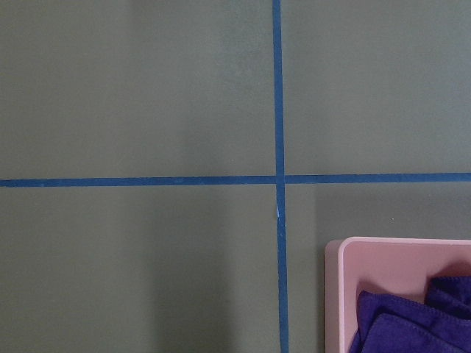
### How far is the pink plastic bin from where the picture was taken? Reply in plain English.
The estimated depth of the pink plastic bin from the camera is 0.379 metres.

